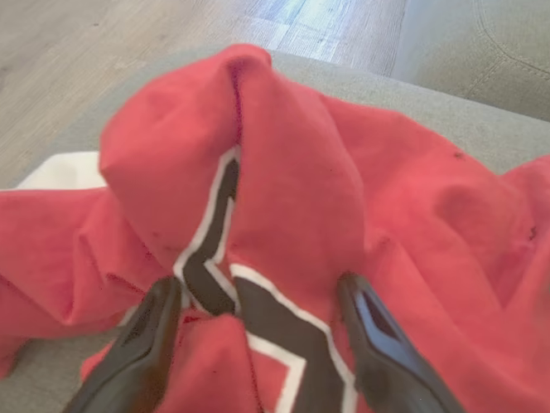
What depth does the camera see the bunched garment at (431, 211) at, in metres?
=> The bunched garment at (431, 211) sits about 0.123 m away.
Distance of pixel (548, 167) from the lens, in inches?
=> I'd estimate 6.2 in.
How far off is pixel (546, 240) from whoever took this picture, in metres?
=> The depth is 0.132 m.
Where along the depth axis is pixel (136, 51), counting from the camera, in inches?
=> It's 35.9 in away.
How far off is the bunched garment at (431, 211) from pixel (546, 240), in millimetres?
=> They're about 42 mm apart.
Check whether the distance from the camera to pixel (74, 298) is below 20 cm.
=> yes
